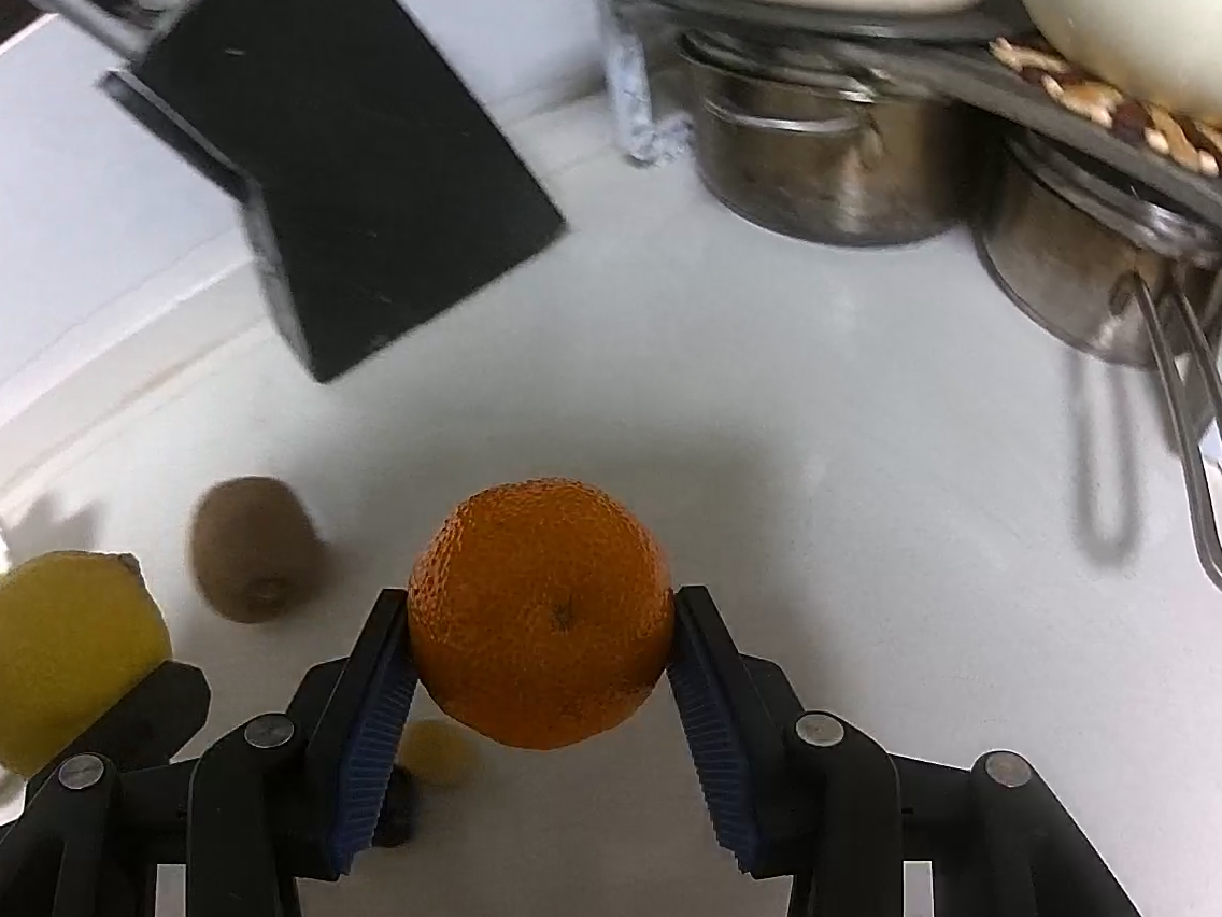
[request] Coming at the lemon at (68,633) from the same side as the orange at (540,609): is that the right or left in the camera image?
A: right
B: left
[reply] A
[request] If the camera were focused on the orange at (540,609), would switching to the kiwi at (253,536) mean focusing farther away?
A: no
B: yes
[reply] B
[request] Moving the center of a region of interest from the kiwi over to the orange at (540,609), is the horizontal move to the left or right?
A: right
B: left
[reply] A
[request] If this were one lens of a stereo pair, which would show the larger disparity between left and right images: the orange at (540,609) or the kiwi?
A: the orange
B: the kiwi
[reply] A
